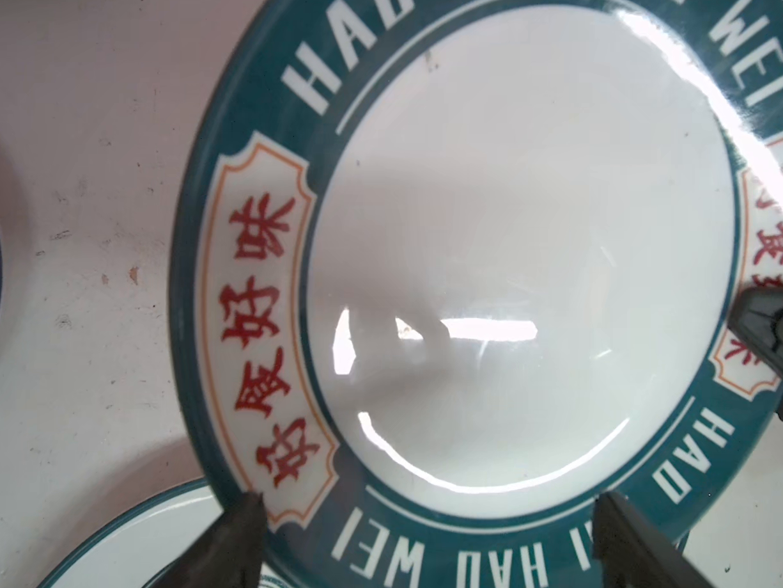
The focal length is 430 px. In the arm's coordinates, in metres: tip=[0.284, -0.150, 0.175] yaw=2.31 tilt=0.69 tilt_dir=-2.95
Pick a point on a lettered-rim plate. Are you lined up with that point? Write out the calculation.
Lettered-rim plate: at (496, 576)
Spot straight below the gripper: (389, 479)
Error right in the image ~ 0.035 m
Error up in the image ~ -0.033 m
Image right, in the arm's axes = (cos(yaw), sin(yaw)) = (cos(2.31), sin(2.31)) = (-0.674, 0.739)
Image up, in the arm's axes = (-sin(yaw), cos(yaw)) = (-0.739, -0.674)
Move = error right * image right + error up * image up = 0.035 * (-0.674, 0.739) + (-0.033) * (-0.739, -0.674) = (0.001, 0.048) m
New position = tip + move = (0.284, -0.150) + (0.001, 0.048) = (0.285, -0.102) m
Length of the move = sqrt(0.001**2 + 0.048**2) = 0.048 m
Lined up (within 0.02 m)? 0.048 >= 0.02, so no
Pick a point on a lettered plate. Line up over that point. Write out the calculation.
Lettered plate: at (112, 565)
Spot straight below the gripper: (389, 479)
Error right in the image ~ -0.090 m
Error up in the image ~ -0.060 m
Image right, in the arm's axes = (cos(yaw), sin(yaw)) = (cos(2.31), sin(2.31)) = (-0.674, 0.739)
Image up, in the arm's axes = (-sin(yaw), cos(yaw)) = (-0.739, -0.674)
Move = error right * image right + error up * image up = -0.090 * (-0.674, 0.739) + (-0.060) * (-0.739, -0.674) = (0.105, -0.026) m
New position = tip + move = (0.284, -0.150) + (0.105, -0.026) = (0.389, -0.176) m
Length of the move = sqrt(0.105**2 + (-0.026)**2) = 0.108 m
Lined up before the move (within 0.02 m)? 0.108 >= 0.02, so no
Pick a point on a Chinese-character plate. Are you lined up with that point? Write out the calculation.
Chinese-character plate: at (509, 158)
Spot straight below the gripper: (389, 479)
Error right in the image ~ 0.025 m
Error up in the image ~ 0.081 m
Image right, in the arm's axes = (cos(yaw), sin(yaw)) = (cos(2.31), sin(2.31)) = (-0.674, 0.739)
Image up, in the arm's axes = (-sin(yaw), cos(yaw)) = (-0.739, -0.674)
Move = error right * image right + error up * image up = 0.025 * (-0.674, 0.739) + 0.081 * (-0.739, -0.674) = (-0.077, -0.036) m
New position = tip + move = (0.284, -0.150) + (-0.077, -0.036) = (0.207, -0.186) m
Length of the move = sqrt((-0.077)**2 + (-0.036)**2) = 0.085 m
Lined up (within 0.02 m)? 0.085 >= 0.02, so no
